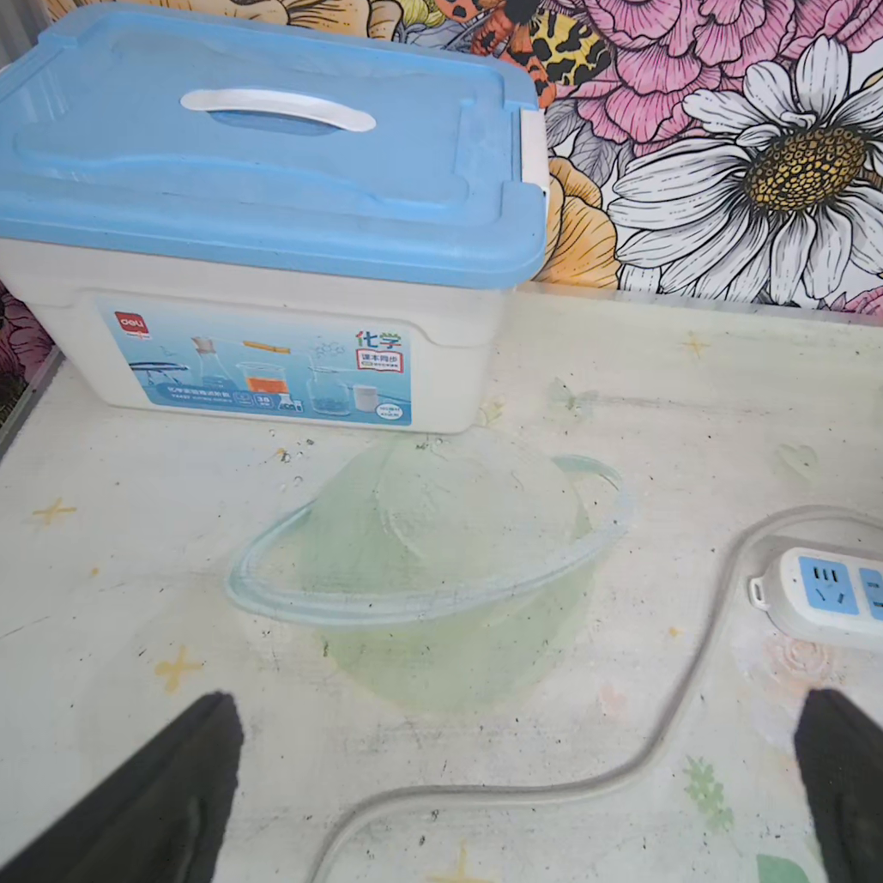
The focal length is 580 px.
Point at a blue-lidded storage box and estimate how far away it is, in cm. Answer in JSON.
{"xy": [254, 205], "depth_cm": 30.1}
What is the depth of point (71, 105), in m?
0.34
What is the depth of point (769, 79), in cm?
48.2
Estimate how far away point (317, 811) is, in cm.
29.1
